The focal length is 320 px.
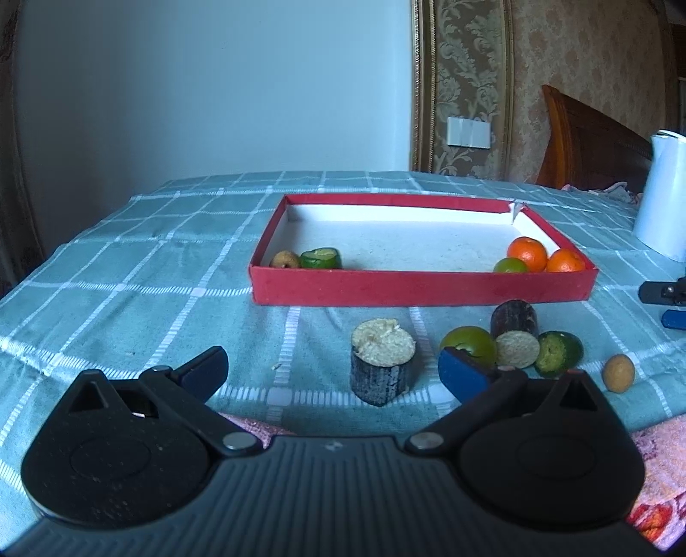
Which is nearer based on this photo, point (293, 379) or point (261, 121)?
point (293, 379)

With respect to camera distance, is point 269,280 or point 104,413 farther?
point 269,280

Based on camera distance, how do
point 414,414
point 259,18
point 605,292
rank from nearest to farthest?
1. point 414,414
2. point 605,292
3. point 259,18

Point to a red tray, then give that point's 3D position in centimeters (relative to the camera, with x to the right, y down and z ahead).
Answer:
[420,288], at (6.3, 1.2, 22.7)

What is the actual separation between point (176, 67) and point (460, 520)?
3.158ft

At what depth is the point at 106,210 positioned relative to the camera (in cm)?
76.3

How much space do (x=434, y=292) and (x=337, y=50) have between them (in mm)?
814

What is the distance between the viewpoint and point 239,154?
813mm

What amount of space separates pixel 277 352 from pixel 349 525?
162 mm

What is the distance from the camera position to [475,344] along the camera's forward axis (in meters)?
0.159

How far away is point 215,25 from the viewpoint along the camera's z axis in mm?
626

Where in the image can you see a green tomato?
(470, 342)

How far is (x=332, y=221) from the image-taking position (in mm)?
384

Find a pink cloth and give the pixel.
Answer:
[660, 462]

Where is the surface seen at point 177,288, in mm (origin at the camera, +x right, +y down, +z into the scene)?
(-138, 14, 259)

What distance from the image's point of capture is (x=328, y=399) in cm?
16.3

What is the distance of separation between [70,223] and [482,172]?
1.337 metres

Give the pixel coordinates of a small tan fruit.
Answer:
[618,372]

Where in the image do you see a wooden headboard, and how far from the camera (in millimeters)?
[591,142], 961 millimeters

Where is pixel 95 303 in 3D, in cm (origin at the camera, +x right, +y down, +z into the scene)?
(-21.8, 2.8, 23.3)

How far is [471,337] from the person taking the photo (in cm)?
16.2

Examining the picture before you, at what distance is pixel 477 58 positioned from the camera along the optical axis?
0.758m

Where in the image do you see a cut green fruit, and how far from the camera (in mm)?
[320, 258], 238 mm
